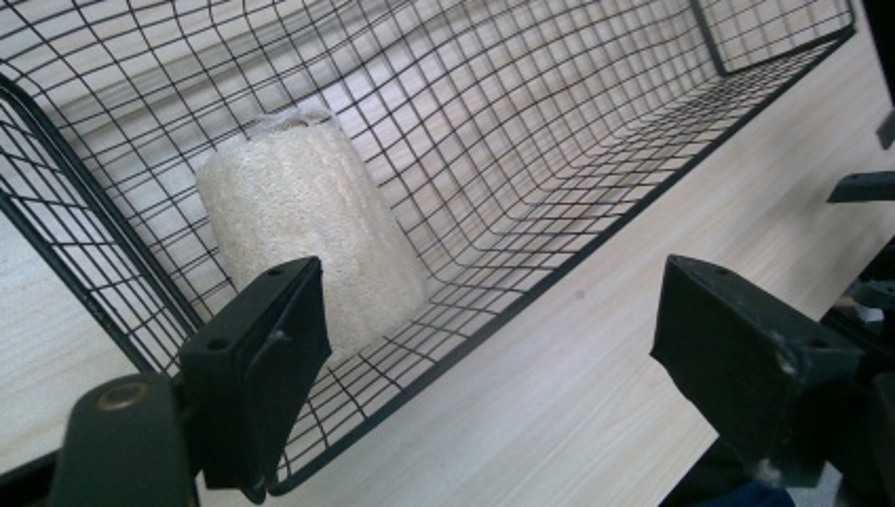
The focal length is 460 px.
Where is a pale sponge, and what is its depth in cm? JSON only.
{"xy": [294, 201], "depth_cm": 14.6}
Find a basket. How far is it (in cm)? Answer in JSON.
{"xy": [532, 110], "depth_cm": 25.6}
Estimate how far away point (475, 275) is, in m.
0.240
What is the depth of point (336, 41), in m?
0.210
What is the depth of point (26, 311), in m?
0.163
